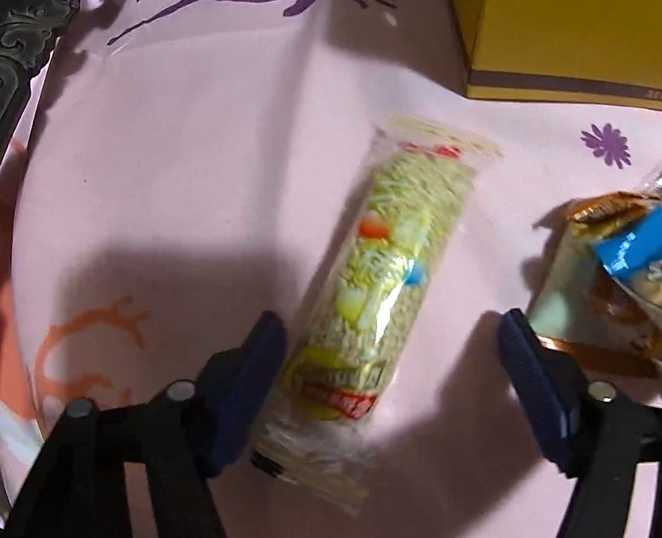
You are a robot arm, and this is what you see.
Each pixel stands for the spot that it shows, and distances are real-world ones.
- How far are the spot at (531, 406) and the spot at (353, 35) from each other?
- approximately 0.175 m
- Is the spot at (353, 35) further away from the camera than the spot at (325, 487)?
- yes
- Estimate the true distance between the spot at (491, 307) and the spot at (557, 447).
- approximately 0.061 m
